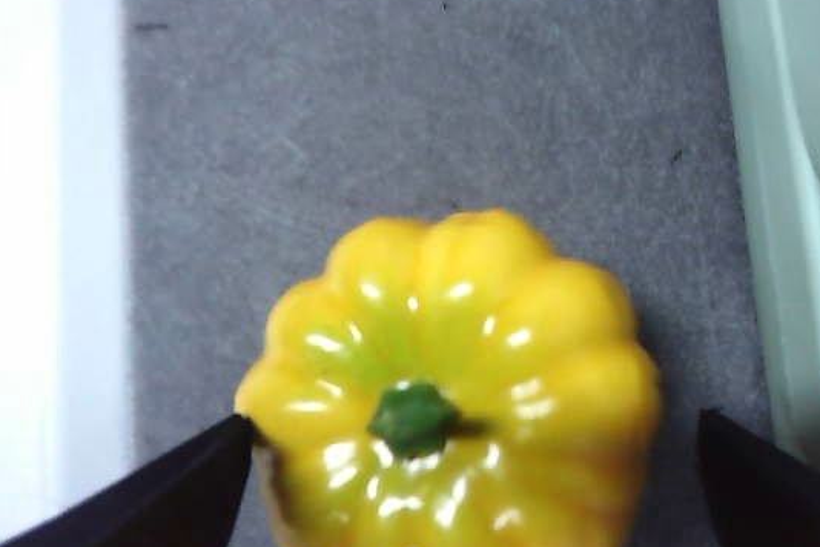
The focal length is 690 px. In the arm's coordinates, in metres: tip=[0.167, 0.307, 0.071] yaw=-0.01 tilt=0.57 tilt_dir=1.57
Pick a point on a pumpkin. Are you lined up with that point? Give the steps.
Pumpkin: pixel (452, 418)
Spot straight below the gripper: (479, 436)
Gap right in the picture ~ -0.005 m
Gap up in the picture ~ 0.003 m
Picture right, in the arm's axes = (cos(yaw), sin(yaw)) = (cos(-0.01), sin(-0.01)) = (1.000, -0.010)
Picture up, in the arm's axes = (-sin(yaw), cos(yaw)) = (0.010, 1.000)
Move = gap right * picture right + gap up * picture up = -0.005 * (1.000, -0.010) + 0.003 * (0.010, 1.000) = (-0.005, 0.003) m
New position = tip + move = (0.167, 0.307) + (-0.005, 0.003) = (0.162, 0.310) m
Distance to move = sqrt((-0.005)**2 + 0.003**2) = 0.006 m
Lined up (within 0.02 m)? 0.006 < 0.02, so yes
